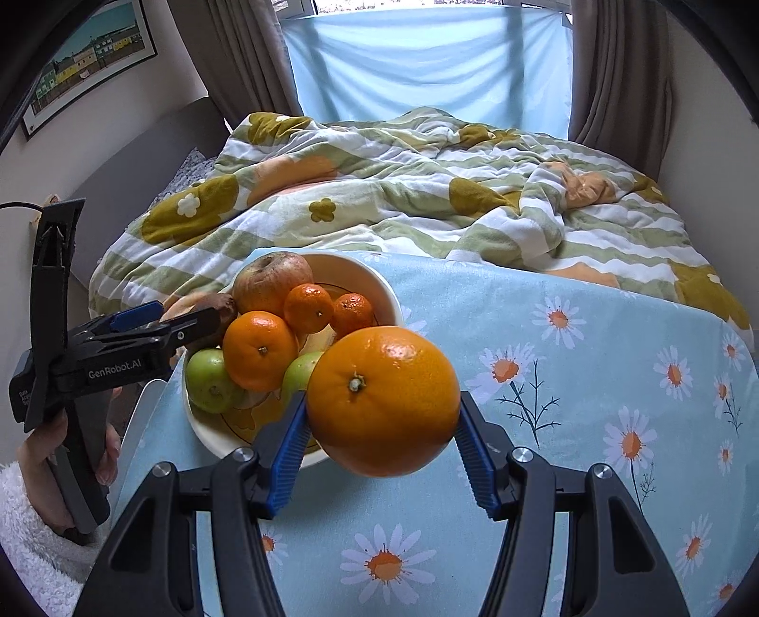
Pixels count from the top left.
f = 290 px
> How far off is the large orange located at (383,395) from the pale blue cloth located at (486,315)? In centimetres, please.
18.4
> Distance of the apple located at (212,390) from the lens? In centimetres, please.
19.2
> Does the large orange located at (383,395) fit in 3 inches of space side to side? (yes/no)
Yes.
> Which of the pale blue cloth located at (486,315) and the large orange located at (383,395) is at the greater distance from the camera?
pale blue cloth
